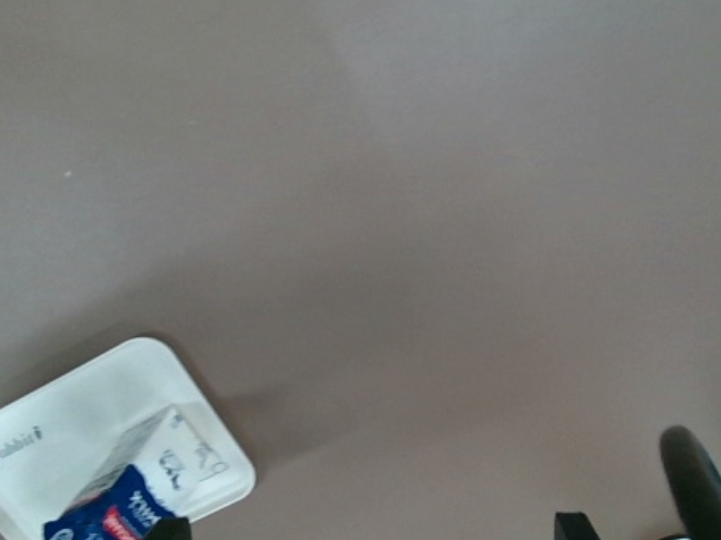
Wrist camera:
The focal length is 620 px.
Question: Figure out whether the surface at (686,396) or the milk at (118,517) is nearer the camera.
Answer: the milk at (118,517)

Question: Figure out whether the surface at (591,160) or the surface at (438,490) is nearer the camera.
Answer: the surface at (591,160)

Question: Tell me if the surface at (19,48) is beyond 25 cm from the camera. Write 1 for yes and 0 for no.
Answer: 1

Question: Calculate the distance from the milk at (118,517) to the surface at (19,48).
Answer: Roughly 43.1 cm in a straight line.

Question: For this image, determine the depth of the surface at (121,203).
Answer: It's roughly 62.8 cm from the lens.

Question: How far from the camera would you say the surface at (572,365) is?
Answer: Close to 63.9 cm.

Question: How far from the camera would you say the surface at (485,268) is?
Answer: It's 61.7 cm away.

